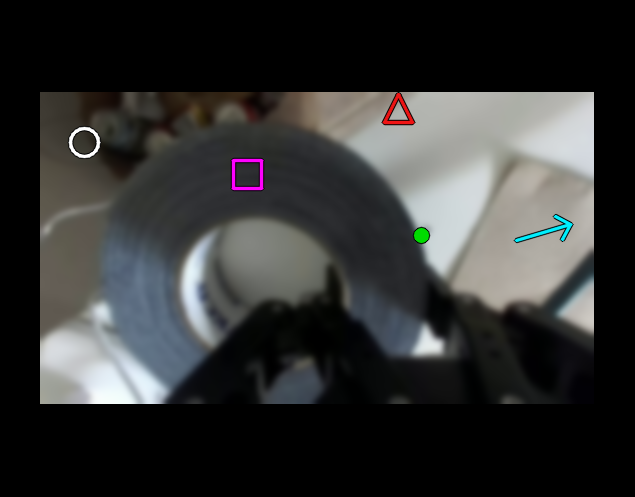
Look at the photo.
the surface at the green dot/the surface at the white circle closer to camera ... The surface at the green dot
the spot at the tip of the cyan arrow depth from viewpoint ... 17.7 centimetres
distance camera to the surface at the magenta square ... 13.0 centimetres
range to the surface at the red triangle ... 16.6 centimetres
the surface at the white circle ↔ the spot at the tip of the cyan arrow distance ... 68.9 centimetres
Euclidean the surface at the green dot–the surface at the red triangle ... 7.1 centimetres
